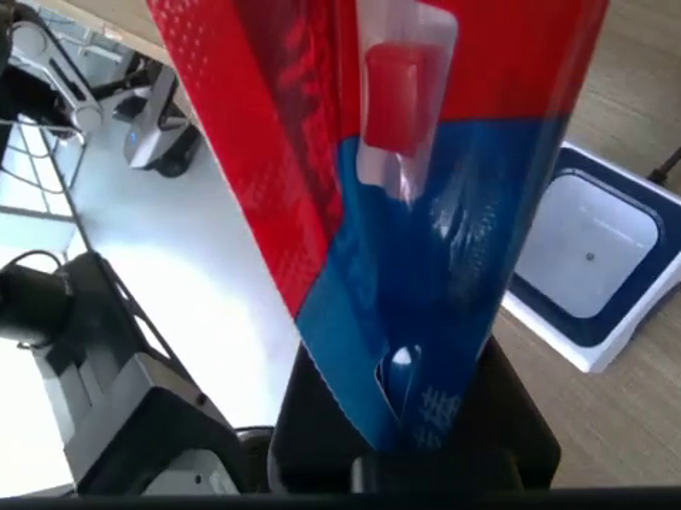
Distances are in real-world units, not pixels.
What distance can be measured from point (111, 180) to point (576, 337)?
267.9cm

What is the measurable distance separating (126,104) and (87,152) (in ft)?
3.619

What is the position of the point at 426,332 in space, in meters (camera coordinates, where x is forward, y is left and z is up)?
(0.062, -0.011, -0.010)

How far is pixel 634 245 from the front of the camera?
23.9 cm

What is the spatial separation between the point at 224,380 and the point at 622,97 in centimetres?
162.6

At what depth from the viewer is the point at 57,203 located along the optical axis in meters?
2.789

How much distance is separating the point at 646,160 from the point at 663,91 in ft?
0.146

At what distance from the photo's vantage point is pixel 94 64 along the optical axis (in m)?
2.508

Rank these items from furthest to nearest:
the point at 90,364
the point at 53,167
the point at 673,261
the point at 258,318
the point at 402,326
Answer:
1. the point at 53,167
2. the point at 258,318
3. the point at 90,364
4. the point at 673,261
5. the point at 402,326

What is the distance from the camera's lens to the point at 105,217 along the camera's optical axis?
2482 mm

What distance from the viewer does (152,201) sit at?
7.199 feet

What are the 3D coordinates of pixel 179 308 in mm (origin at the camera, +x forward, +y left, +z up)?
(1939, 677, -225)

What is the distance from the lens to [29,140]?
2937 millimetres

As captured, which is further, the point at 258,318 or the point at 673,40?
the point at 258,318

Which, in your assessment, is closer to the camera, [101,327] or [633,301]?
[633,301]

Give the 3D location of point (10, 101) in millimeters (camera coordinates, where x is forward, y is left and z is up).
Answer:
(2463, 1783, 832)

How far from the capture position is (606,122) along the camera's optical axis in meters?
0.312

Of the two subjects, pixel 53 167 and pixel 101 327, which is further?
pixel 53 167

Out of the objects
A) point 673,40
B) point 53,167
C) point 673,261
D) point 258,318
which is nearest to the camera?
point 673,261

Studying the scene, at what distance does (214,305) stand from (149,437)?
4.715 ft

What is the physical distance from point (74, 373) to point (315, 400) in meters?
0.501

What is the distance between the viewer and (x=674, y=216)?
0.231 meters

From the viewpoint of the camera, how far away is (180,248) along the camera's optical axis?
1994 mm
